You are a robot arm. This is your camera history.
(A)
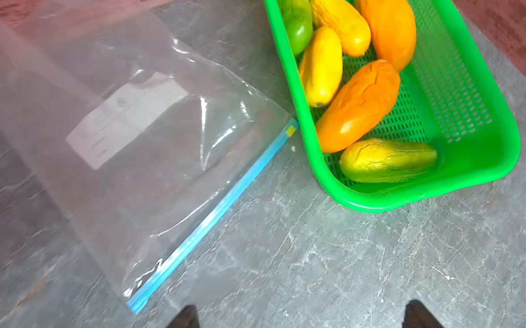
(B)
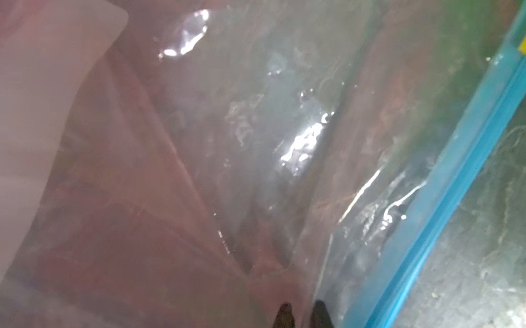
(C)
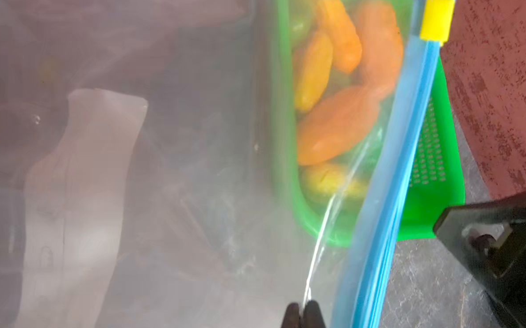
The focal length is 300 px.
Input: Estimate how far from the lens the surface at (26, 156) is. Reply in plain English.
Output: The surface at (26, 156) is at a depth of 0.28 m.
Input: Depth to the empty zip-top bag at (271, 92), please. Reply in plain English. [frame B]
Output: The estimated depth of the empty zip-top bag at (271, 92) from the camera is 0.11 m.
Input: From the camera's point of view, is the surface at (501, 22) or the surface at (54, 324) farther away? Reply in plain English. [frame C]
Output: Depth comparison of the surface at (54, 324) and the surface at (501, 22): the farther is the surface at (501, 22).
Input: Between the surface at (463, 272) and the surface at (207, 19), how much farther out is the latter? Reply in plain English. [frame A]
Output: Measured from the camera, the surface at (207, 19) sits behind the surface at (463, 272) by 0.10 m.
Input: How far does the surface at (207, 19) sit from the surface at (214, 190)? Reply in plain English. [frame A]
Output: The real-world distance between the surface at (214, 190) and the surface at (207, 19) is approximately 0.25 m.
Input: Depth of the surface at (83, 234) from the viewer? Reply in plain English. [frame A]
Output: The camera depth at the surface at (83, 234) is 0.34 m.
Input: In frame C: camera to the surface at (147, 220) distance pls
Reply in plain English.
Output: Along the camera's viewing axis, the surface at (147, 220) is 0.30 m out.
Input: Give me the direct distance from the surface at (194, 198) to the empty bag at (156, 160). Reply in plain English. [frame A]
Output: The direct distance between the surface at (194, 198) and the empty bag at (156, 160) works out to 0.06 m.
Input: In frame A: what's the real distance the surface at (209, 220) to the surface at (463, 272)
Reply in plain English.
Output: Straight-line distance, the surface at (209, 220) to the surface at (463, 272): 0.32 m.
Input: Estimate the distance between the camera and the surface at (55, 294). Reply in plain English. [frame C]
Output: The surface at (55, 294) sits 0.26 m from the camera.
